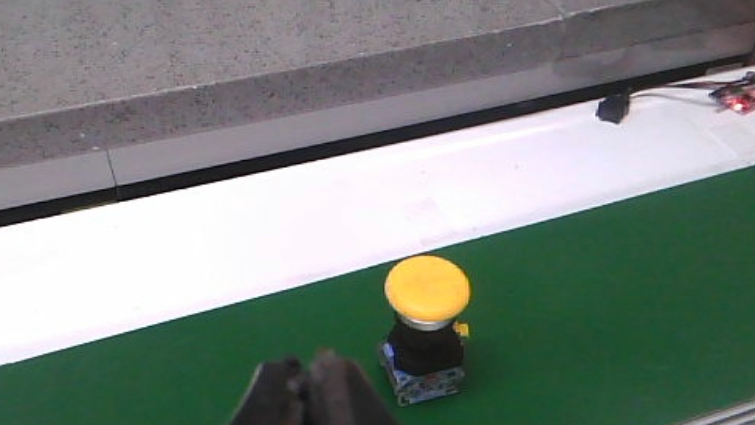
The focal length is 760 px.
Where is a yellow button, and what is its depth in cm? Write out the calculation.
Position in the image: (427, 287)
Opposite edges: (385, 289), (470, 289)
Size in pixels = 470 - 385 = 85 px
True size ≈ 3.7 cm
Depth = focal length × true size / size in pixels = 760 × 3.7 / 85 = 33.1 cm
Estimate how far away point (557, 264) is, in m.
0.442
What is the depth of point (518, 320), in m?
0.414
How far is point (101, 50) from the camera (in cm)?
59.1
